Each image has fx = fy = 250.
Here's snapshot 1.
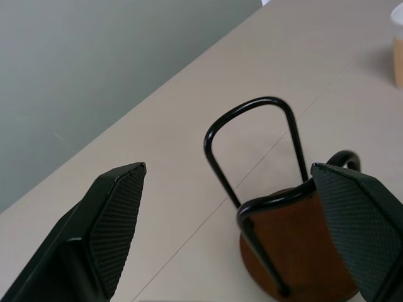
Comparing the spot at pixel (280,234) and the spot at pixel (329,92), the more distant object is the spot at pixel (329,92).
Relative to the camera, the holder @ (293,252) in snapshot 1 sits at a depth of 213 millimetres.
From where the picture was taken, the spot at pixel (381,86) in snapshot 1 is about 308 millimetres away.
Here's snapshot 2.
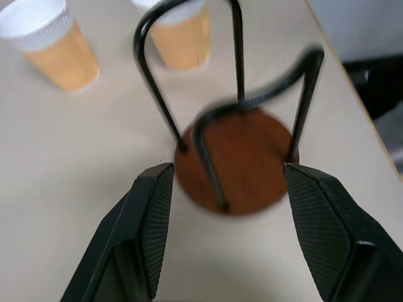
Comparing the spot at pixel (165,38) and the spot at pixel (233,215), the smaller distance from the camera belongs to the spot at pixel (233,215).
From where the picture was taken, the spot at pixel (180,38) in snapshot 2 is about 245 millimetres away.
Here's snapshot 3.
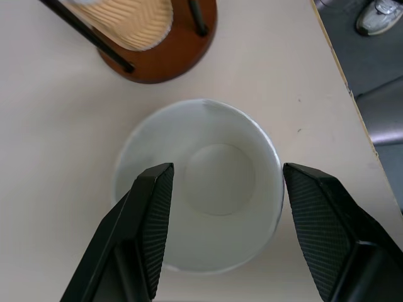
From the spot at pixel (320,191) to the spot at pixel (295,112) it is 127 millimetres.
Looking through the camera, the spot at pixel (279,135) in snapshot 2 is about 217 millimetres away.
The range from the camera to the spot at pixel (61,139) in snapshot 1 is 727 millimetres.
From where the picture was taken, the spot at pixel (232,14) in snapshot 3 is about 199 millimetres away.
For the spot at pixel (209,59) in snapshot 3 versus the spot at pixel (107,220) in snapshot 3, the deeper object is the spot at pixel (209,59) in snapshot 3.
